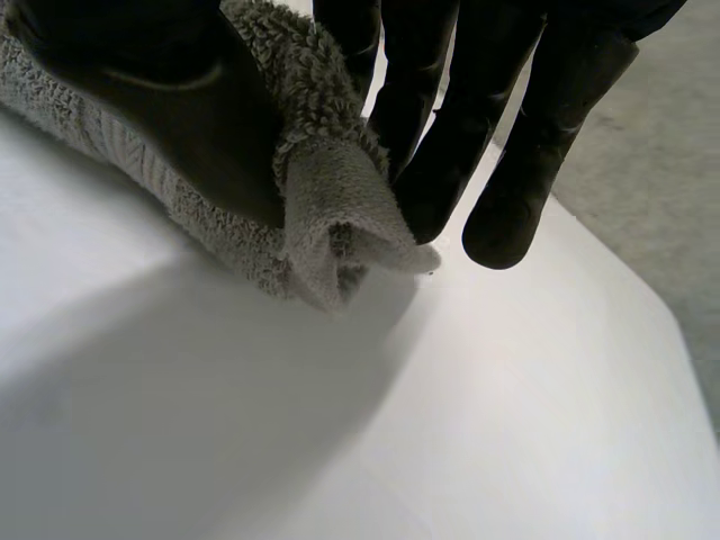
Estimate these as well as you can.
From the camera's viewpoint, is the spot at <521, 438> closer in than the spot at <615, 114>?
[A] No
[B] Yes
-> B
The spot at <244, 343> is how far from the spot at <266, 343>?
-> 9 mm
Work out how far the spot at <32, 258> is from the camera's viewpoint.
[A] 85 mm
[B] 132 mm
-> B
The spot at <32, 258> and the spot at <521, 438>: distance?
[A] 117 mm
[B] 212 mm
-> B
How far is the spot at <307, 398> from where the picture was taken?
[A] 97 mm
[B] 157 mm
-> B
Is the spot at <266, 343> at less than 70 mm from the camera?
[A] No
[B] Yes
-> A
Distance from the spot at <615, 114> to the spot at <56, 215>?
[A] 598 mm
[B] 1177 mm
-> A
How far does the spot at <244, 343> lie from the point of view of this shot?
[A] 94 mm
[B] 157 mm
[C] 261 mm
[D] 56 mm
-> B
